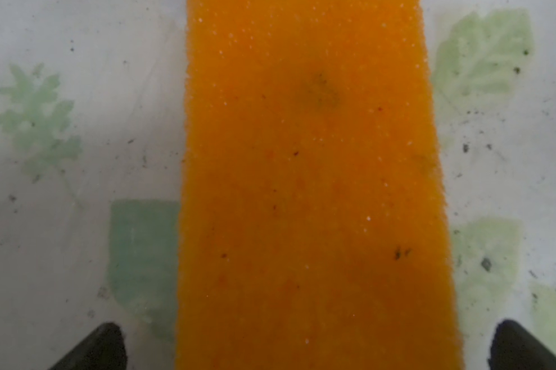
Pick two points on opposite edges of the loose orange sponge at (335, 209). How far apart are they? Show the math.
Real size ≈ 6.7 cm
Edges: (179, 224), (444, 199)
Size in the image = √((444 - 179)² + (224 - 199)²) = 266 px
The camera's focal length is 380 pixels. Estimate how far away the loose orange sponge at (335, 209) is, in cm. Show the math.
Depth = focal length × real size / size in the image = 380 × 6.7 / 266 = 9.6 cm
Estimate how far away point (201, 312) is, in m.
0.088
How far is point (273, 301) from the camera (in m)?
0.090
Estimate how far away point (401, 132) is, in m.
0.102
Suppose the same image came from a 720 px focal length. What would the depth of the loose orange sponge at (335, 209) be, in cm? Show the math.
Depth = focal length × real size / size in the image = 720 × 6.7 / 266 = 18.1 cm
